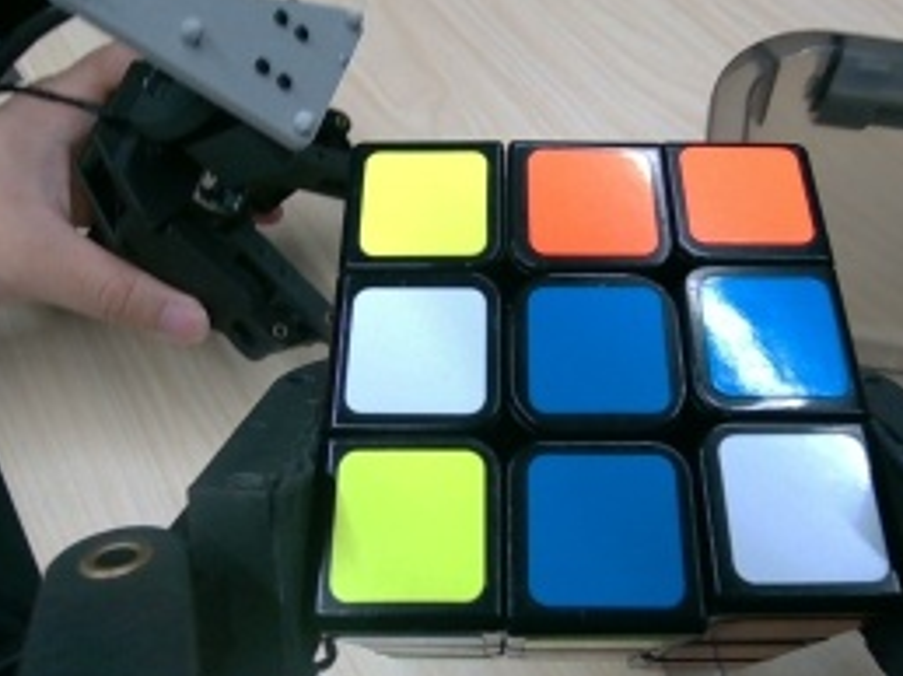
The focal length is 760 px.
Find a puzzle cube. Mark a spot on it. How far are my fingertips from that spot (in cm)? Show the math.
Where the fingertips would meet: at (566, 401), depth ≈ 11.2 cm
Puzzle cube: at (603, 373), depth ≈ 8.1 cm
Forward = object depth - fingertip depth = 8.1 - 11.2 = -3.1 cm
Right of the fingertips ≈ 0.1 cm
Down from the fingertips ≈ -0.5 cm
Distance = √(forward² + right² + down²) = √((-3.1)² + 0.1² + (-0.5)²) = 3.1 cm
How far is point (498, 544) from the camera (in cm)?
7.3
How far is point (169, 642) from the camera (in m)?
0.055
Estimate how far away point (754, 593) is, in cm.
7.1
